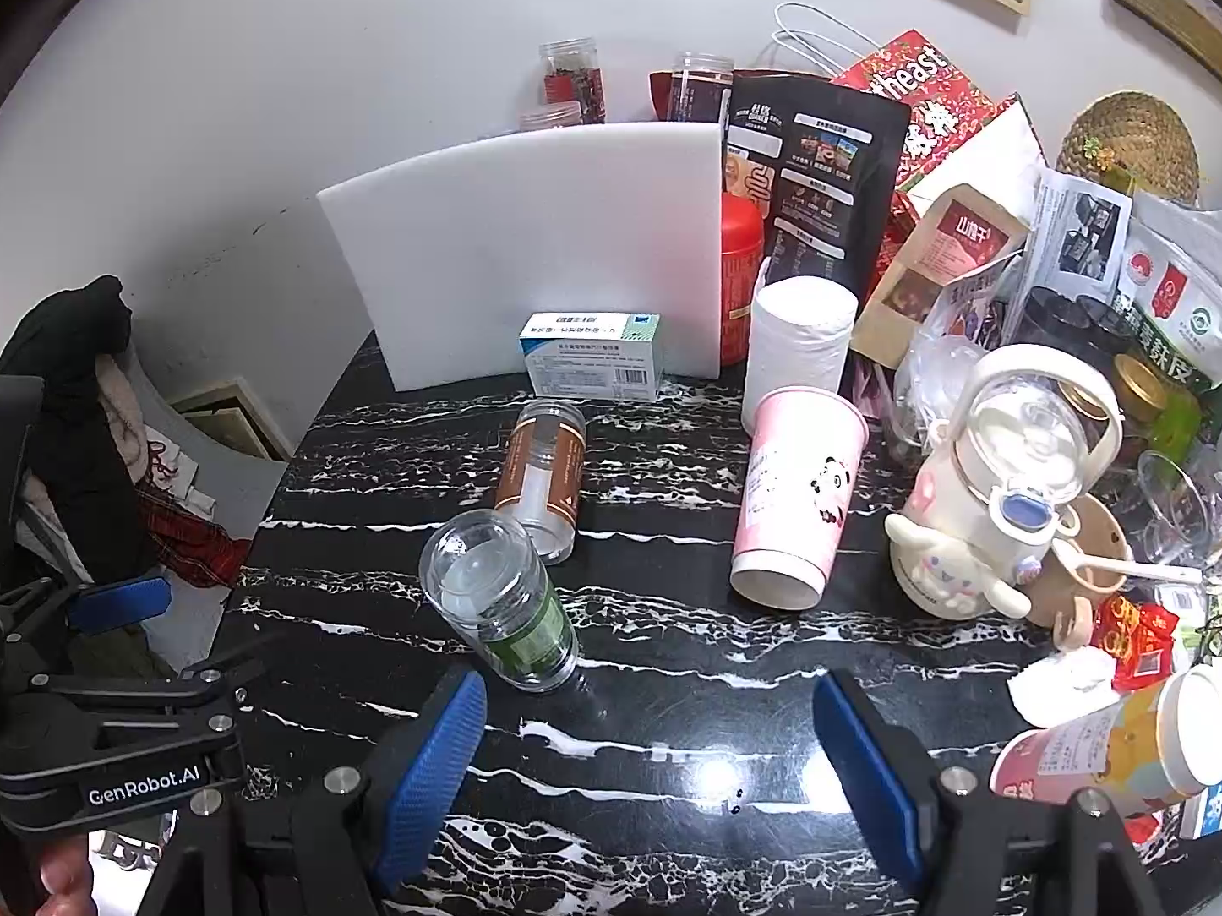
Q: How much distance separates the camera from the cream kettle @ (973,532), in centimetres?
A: 25.3 centimetres
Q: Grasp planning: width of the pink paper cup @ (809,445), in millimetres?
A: 71 millimetres
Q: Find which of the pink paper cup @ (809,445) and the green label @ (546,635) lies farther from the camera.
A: the pink paper cup
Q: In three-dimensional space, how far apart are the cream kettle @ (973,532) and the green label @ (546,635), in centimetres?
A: 24.5 centimetres
